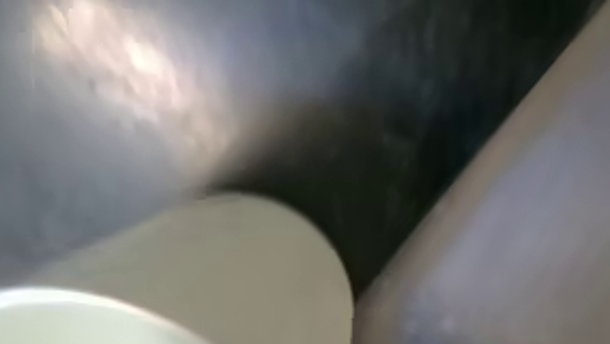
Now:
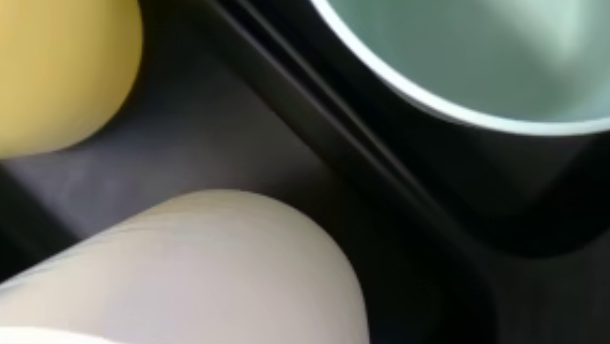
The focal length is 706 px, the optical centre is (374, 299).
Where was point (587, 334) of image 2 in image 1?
out of view
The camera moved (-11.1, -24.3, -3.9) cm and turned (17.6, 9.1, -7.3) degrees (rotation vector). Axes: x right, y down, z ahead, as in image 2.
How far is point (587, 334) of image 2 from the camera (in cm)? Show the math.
In image 1: out of view, so can't triangulate
Depth ≈ 17.8 cm
